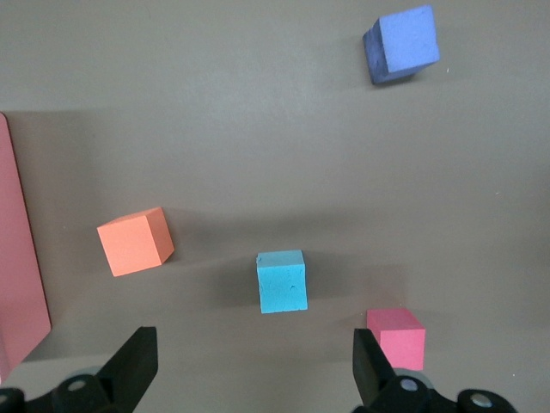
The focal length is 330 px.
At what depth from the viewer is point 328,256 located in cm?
46.2

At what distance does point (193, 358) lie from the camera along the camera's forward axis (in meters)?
0.48

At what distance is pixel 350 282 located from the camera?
471 mm

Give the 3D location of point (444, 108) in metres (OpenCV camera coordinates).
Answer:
(0.218, -0.132, 0.432)

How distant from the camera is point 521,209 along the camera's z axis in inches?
18.17

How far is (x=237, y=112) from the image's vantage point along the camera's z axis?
1.385ft

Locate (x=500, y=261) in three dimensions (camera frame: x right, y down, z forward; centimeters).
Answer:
(32.1, 7.4, 47.5)

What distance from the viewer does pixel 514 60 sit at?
1.393ft

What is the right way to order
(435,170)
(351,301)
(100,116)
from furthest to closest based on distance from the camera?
(351,301)
(435,170)
(100,116)

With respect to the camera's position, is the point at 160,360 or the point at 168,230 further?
the point at 160,360

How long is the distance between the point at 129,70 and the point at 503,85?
1.566ft

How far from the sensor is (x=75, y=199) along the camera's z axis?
0.43 metres

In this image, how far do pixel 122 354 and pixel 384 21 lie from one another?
386 millimetres

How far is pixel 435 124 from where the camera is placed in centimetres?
43.5

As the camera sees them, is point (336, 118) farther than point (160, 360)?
No

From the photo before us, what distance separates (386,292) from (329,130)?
0.797ft

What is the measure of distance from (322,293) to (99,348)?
1.080ft

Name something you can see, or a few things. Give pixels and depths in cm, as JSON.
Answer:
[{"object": "orange block", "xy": [135, 241], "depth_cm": 38.6}, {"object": "purple block", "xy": [403, 43], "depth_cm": 35.8}, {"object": "red block", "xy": [395, 336], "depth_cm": 42.3}]
